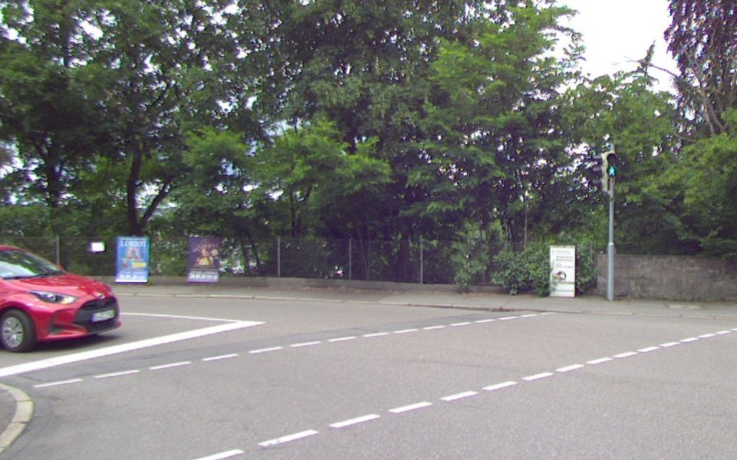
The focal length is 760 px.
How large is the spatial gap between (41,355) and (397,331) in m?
5.14

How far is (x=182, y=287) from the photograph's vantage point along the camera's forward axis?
66.2 feet

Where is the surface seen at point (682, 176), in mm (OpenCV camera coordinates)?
(7293, -1189, 17116)

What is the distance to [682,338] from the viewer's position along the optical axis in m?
11.1

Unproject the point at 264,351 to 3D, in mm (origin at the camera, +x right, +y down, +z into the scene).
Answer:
(-1390, 1601, 10560)

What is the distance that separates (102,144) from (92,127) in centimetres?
53

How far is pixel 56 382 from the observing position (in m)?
8.90

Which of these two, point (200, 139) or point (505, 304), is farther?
point (200, 139)

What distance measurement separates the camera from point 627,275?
57.2ft

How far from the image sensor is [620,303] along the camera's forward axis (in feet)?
53.2

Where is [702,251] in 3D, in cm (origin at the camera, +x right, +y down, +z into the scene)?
(866, 54, 1898)

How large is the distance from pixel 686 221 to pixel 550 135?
375cm

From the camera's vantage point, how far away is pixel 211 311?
1549cm

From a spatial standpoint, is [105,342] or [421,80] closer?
[105,342]

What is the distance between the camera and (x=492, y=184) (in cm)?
1871

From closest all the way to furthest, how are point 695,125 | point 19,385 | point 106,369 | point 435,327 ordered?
point 19,385, point 106,369, point 435,327, point 695,125

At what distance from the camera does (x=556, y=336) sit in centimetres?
1156

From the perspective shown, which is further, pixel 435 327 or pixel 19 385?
pixel 435 327

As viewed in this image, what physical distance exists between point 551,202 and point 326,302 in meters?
6.37

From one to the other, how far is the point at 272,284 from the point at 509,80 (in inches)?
315

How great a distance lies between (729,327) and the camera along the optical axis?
12.6 metres

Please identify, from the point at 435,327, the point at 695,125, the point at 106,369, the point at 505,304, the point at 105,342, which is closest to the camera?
the point at 106,369

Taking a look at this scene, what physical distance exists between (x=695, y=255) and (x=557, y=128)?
4.47m
